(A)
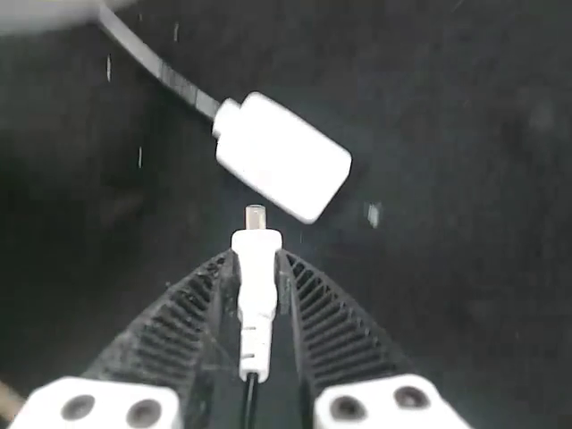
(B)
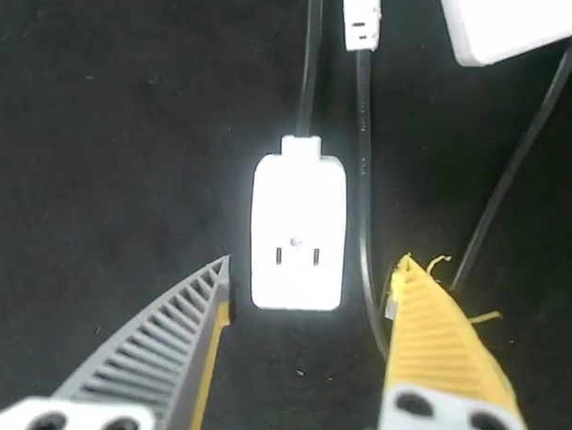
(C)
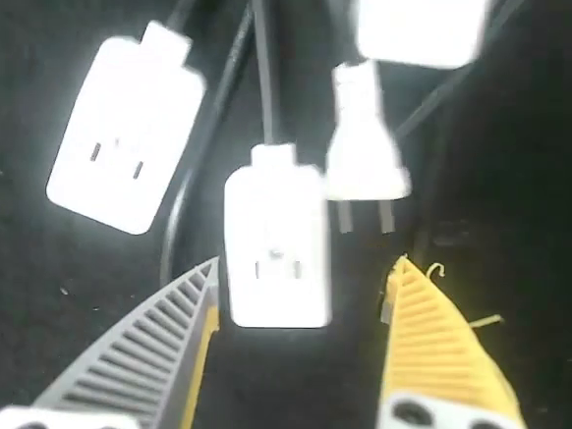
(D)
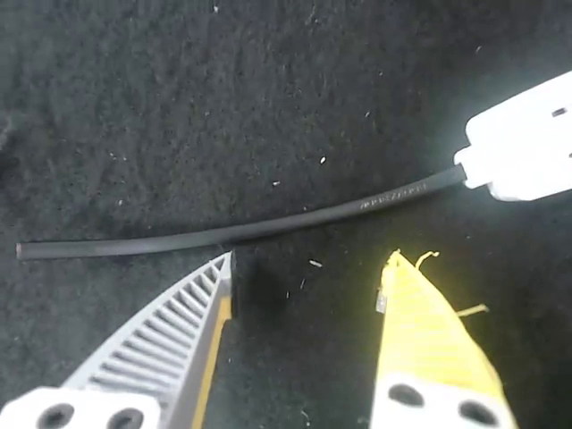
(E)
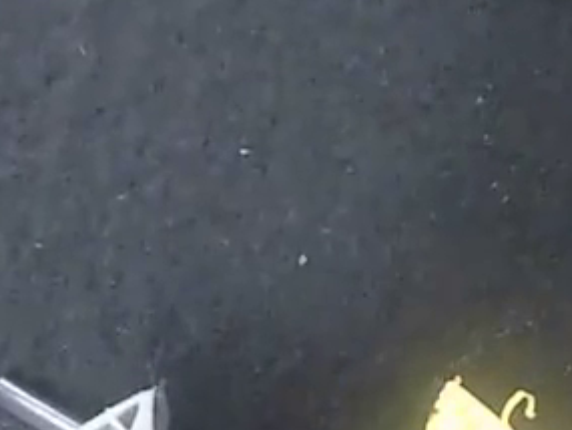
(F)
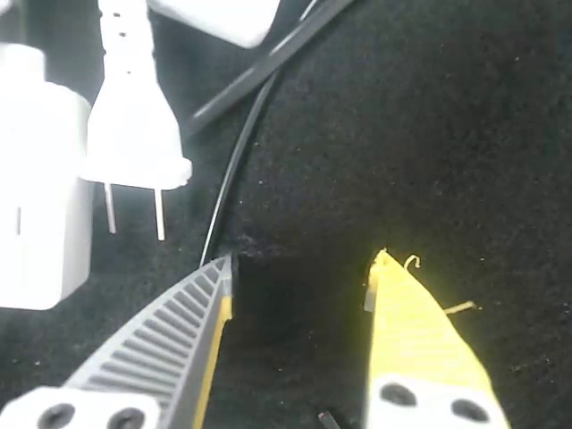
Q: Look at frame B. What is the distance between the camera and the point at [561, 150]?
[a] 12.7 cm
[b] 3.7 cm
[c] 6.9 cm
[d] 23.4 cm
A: [a]
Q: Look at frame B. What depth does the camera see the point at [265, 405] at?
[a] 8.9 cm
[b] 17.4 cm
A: [b]
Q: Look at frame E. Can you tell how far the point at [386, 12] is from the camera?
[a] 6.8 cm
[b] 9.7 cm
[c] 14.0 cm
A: [c]
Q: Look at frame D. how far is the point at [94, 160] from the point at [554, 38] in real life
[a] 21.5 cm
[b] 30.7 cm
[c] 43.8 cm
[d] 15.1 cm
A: [d]
